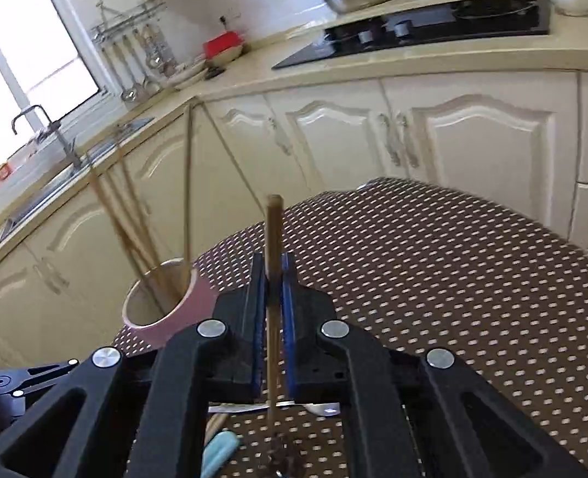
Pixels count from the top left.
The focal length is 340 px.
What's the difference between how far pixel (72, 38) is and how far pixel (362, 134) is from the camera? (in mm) 468 mm
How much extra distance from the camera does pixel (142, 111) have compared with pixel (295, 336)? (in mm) 1450 mm
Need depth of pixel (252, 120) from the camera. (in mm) 1046 mm
